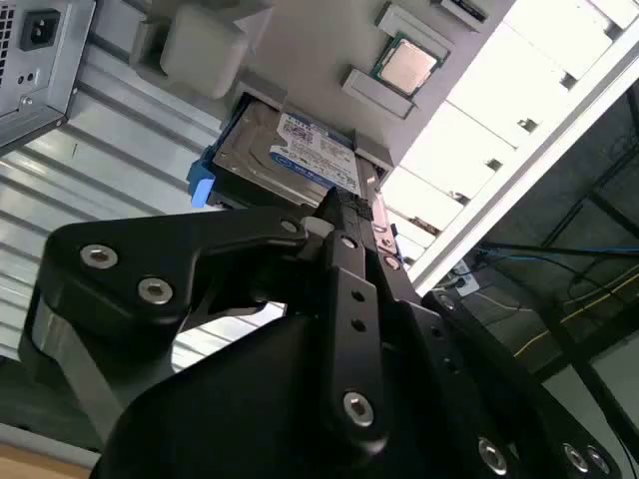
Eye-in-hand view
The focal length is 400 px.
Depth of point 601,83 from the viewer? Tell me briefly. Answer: Somewhere near 30.1 cm.
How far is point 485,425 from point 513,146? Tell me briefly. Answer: Roughly 31.2 cm in a straight line.
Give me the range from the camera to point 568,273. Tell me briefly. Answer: It's roughly 138.4 cm from the lens.
